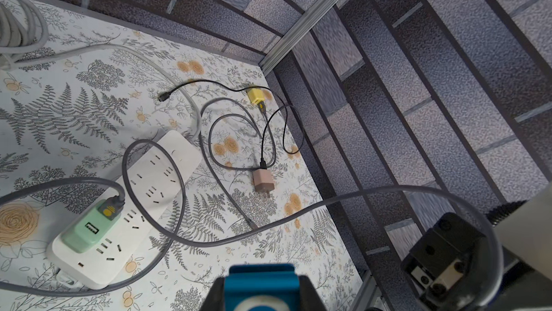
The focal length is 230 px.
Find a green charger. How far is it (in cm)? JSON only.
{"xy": [87, 232], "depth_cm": 22.0}
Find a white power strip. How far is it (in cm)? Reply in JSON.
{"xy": [94, 267], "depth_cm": 25.0}
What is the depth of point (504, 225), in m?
0.164
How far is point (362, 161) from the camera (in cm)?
69.1
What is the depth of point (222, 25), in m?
0.639
